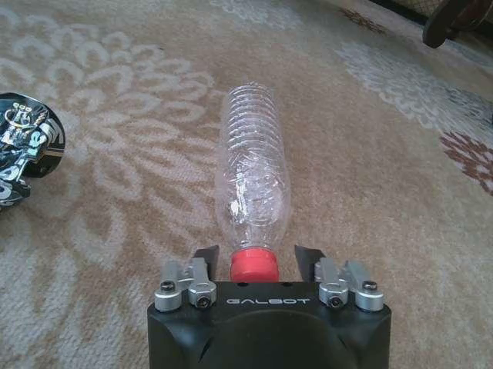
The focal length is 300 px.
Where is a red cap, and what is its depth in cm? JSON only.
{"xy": [253, 266], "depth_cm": 18.6}
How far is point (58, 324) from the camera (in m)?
0.17
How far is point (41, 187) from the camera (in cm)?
22.3
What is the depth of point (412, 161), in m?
0.46
